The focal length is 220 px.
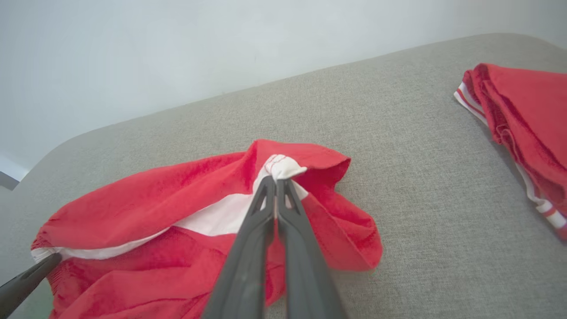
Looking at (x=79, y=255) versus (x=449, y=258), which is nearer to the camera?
(x=449, y=258)

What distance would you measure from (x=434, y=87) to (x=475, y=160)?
123 mm

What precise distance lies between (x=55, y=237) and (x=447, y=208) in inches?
14.15

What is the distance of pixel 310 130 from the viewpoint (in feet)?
0.88

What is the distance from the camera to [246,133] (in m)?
0.30

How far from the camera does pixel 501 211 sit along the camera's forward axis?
6.35 inches

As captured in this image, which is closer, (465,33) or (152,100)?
(465,33)

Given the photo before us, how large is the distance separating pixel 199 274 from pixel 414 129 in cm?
24.7

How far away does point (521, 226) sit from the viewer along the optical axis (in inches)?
5.99

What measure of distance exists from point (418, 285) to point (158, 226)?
8.13 inches

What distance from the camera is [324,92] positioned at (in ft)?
1.05

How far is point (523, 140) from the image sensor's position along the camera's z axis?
165 millimetres

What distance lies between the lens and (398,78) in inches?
11.70

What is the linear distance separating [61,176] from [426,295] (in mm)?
547

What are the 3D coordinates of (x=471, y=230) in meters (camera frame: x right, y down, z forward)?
(0.143, 0.041, 0.160)

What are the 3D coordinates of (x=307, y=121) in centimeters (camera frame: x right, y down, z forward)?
(2.9, -7.2, 28.1)

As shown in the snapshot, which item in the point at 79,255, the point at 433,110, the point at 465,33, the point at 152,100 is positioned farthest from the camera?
the point at 152,100

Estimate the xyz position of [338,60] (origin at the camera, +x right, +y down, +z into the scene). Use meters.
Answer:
(0.129, -0.280, 0.521)

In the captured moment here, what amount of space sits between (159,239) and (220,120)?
0.21 m

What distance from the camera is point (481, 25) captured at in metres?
0.45

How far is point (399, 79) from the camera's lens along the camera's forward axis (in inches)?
11.60

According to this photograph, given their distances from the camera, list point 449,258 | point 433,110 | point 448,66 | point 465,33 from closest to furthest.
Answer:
point 449,258 < point 433,110 < point 448,66 < point 465,33

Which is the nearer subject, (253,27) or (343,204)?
(343,204)
